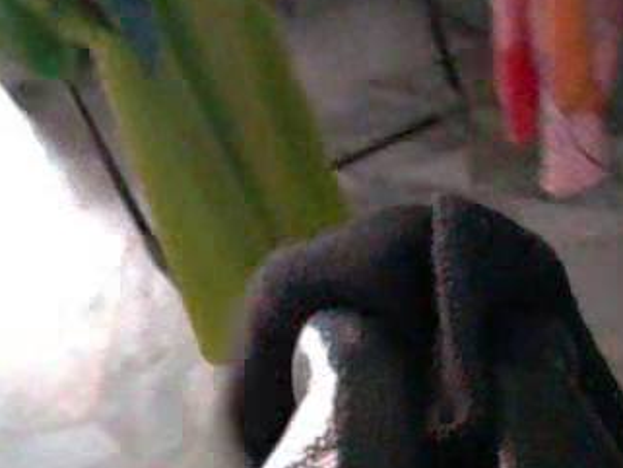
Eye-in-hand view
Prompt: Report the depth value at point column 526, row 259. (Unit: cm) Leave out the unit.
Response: 9.1

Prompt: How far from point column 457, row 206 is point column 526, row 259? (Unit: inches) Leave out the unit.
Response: 0.4

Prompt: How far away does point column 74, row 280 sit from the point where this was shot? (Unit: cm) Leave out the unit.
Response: 122.7

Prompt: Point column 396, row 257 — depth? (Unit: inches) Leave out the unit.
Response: 3.4

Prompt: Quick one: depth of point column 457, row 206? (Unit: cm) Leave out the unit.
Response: 9.2

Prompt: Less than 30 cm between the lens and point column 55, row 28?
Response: No.

